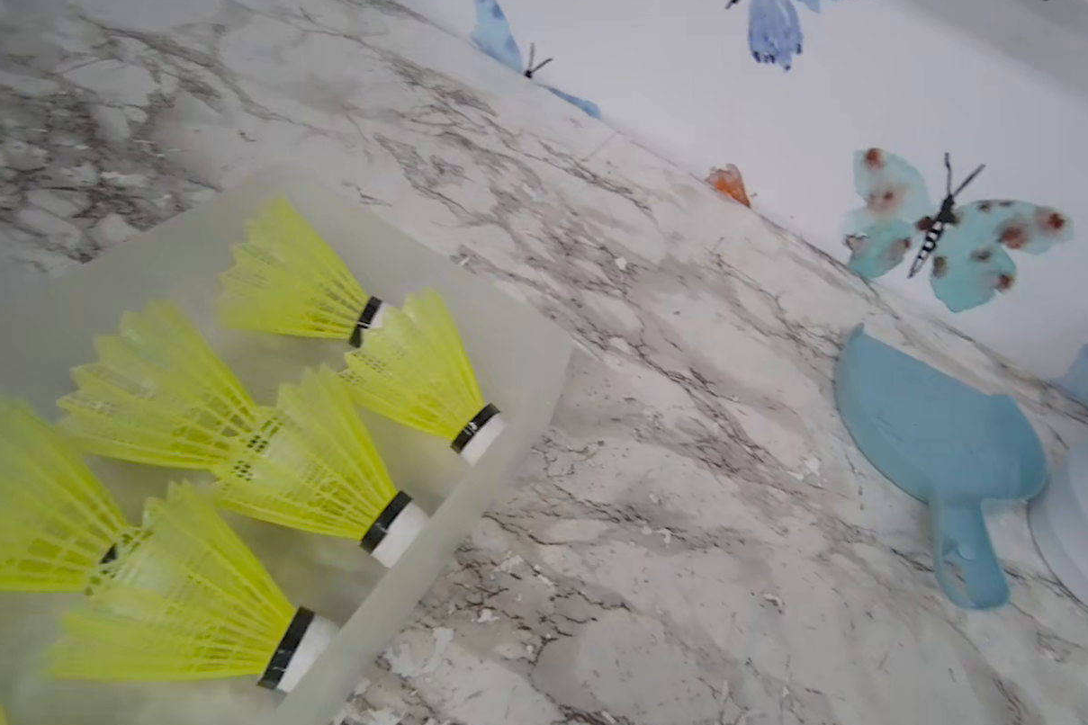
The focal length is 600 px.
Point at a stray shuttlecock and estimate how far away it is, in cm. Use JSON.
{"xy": [184, 613], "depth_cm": 18.4}
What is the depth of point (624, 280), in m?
0.40
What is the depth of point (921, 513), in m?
0.36
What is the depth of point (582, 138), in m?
0.48
